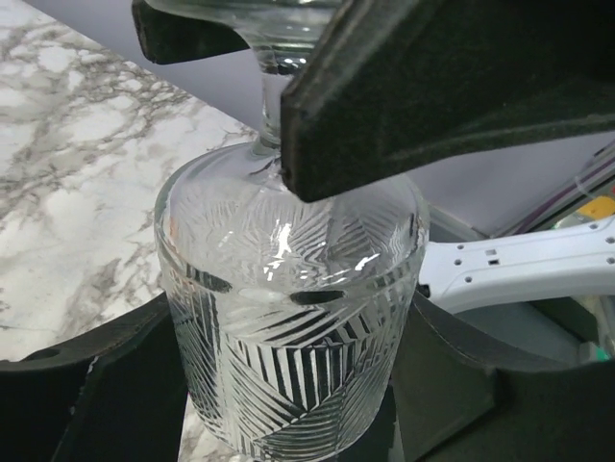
Prompt: does the spot at pixel [156, 335] exceed 1.7 inches in distance from the camera
Format: JSON
Response: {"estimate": true}

Prompt: which is deeper the spot at pixel [60, 361] or the spot at pixel [174, 136]
Format: JSON
Response: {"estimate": "spot at pixel [174, 136]"}

Prompt: closer to camera: the spot at pixel [145, 431] or the spot at pixel [112, 167]? Format: JSON
Response: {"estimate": "spot at pixel [145, 431]"}

Prompt: How far from the camera would you say the spot at pixel [541, 104] is (inches)? Format: JSON
Response: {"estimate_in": 2.5}

